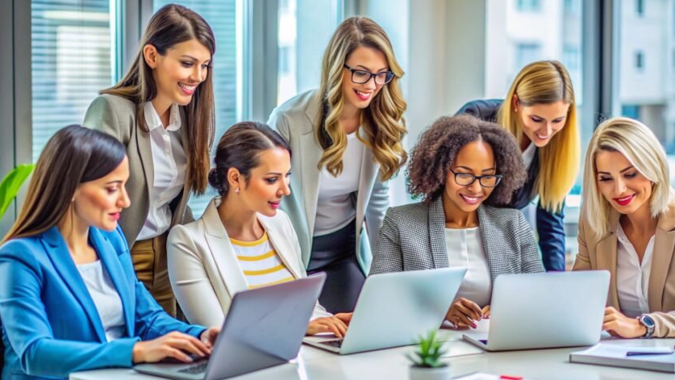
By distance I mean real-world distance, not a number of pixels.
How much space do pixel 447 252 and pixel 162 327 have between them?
888 mm

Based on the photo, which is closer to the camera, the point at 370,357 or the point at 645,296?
the point at 370,357

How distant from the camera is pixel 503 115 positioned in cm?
325

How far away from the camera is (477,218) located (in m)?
2.74

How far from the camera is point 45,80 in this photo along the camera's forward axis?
335cm

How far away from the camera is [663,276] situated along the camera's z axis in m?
2.54

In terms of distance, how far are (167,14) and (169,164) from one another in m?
0.45

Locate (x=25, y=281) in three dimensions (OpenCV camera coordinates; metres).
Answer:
(-0.67, 0.20, 1.97)

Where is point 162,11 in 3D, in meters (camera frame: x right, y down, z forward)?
(-0.51, -0.52, 2.67)

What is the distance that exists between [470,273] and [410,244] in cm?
19

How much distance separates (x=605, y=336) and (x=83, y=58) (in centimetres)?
216

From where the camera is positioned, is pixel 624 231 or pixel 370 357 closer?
pixel 370 357

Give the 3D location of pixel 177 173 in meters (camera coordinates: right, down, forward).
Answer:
(-0.49, -0.05, 2.79)

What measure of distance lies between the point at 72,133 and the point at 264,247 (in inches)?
27.0

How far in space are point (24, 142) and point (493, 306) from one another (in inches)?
76.0

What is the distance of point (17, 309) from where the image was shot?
6.37 ft

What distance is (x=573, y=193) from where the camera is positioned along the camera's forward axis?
486 centimetres

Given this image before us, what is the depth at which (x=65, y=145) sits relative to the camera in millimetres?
2087

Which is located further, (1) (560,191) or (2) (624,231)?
(1) (560,191)

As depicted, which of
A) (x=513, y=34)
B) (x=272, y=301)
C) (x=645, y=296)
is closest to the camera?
(x=272, y=301)

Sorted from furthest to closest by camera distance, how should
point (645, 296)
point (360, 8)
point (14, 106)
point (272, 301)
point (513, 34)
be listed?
point (513, 34) → point (360, 8) → point (14, 106) → point (645, 296) → point (272, 301)

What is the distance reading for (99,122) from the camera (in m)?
2.61

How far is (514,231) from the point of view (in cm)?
274
